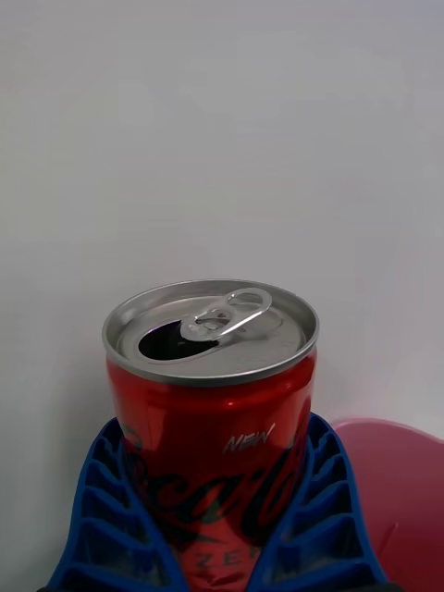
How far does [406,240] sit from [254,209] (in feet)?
0.445

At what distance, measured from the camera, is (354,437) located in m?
0.304

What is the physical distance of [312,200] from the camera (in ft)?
0.628

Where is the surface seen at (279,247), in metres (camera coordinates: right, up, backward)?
(0.031, 0.027, -0.191)

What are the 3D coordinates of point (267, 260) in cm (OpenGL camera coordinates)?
(2.5, 2.0, -19.0)

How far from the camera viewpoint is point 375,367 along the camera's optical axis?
0.969 feet

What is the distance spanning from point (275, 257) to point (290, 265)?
13 millimetres

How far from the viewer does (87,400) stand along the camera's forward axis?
6.41 inches

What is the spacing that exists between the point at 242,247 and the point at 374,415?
233 mm

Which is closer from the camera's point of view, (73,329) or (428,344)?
(73,329)

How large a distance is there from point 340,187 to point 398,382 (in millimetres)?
211

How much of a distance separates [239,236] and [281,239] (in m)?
0.027

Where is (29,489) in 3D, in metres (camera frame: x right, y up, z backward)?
(-0.087, -0.087, -0.164)

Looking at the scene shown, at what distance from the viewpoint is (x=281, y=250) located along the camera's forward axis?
19.2 cm

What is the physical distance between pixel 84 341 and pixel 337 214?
0.149 metres

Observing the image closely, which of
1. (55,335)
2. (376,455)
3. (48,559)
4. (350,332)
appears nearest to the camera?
(55,335)

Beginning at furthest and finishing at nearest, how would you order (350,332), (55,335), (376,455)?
(376,455) → (350,332) → (55,335)

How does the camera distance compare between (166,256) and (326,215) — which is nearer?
(166,256)

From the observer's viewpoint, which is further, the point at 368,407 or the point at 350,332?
the point at 368,407

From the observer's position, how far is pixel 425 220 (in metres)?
0.255

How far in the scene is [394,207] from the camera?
0.754 ft

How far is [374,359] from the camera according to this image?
28.9cm

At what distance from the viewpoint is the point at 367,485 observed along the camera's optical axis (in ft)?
1.041
